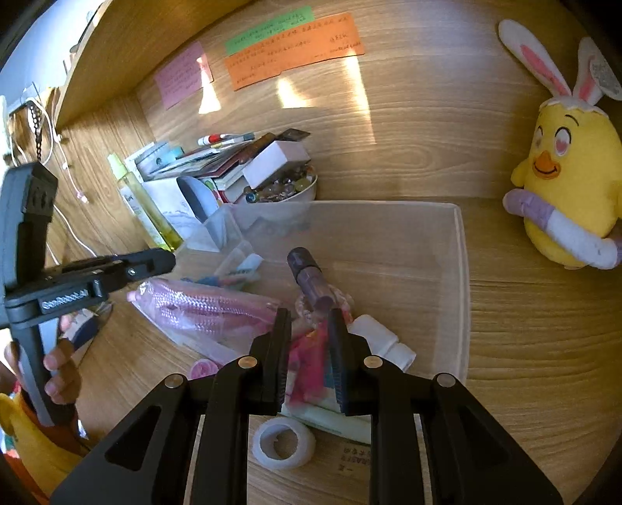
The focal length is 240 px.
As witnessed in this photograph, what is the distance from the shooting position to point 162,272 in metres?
0.162

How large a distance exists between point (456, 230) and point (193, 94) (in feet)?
1.473

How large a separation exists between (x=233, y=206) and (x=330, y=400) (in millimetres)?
230

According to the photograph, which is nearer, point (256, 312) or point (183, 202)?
point (256, 312)

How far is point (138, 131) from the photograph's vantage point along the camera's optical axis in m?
0.375

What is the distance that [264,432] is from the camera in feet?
0.407

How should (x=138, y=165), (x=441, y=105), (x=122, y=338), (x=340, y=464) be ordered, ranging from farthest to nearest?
(x=138, y=165) > (x=122, y=338) > (x=441, y=105) > (x=340, y=464)

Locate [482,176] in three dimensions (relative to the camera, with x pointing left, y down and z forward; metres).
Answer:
(-0.241, -0.112, 0.251)

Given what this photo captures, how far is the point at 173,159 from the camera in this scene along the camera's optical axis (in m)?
0.394

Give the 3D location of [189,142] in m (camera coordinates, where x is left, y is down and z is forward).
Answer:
(0.233, -0.232, 0.401)

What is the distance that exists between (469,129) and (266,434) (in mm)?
374

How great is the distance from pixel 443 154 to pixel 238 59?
0.326 meters

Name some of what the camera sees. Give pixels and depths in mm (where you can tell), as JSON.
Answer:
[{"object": "white tape roll", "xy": [283, 443], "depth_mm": 130}, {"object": "purple tube", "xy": [307, 276], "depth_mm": 211}, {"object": "clear plastic box", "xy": [463, 272]}, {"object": "pink round tin", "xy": [204, 368], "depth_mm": 192}]

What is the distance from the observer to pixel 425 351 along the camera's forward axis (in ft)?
0.523

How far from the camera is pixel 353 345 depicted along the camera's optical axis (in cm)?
8.8

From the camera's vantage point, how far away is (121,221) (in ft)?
1.258

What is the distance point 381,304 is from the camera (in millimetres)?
205

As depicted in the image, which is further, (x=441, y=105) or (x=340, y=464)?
(x=441, y=105)
